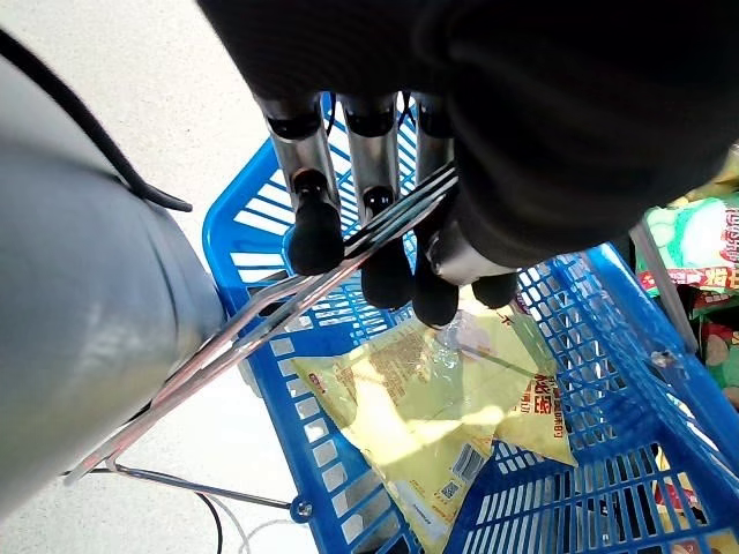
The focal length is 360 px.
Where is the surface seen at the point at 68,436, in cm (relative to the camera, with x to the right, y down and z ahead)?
(-10.8, 4.9, 12.6)

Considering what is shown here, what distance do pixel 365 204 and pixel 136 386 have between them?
125 millimetres

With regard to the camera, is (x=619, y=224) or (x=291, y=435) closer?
(x=619, y=224)

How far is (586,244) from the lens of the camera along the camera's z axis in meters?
0.069

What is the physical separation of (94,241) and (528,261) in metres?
0.151

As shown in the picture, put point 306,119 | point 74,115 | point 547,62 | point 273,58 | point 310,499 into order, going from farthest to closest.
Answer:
point 310,499 → point 74,115 → point 306,119 → point 273,58 → point 547,62

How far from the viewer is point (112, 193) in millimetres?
157

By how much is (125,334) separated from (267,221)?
220 mm

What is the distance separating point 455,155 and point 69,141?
0.518 ft

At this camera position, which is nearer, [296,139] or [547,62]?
[547,62]

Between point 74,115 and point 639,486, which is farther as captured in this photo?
point 639,486

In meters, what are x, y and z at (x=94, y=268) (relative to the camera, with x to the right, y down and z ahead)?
(-0.103, -0.011, 0.132)

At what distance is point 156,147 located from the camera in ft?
2.137

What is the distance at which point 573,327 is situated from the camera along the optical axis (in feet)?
1.229

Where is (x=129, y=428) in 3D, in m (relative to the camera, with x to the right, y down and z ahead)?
(-0.112, 0.059, 0.164)

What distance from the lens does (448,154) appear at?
124 mm

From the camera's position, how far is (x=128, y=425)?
0.166 meters

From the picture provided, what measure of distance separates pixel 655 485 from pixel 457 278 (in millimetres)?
300

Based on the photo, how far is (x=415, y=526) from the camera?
26.6 centimetres

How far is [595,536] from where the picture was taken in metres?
0.271

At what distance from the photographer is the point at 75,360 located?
121 millimetres

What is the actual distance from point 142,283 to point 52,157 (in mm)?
56

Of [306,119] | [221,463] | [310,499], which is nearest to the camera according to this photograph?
[306,119]
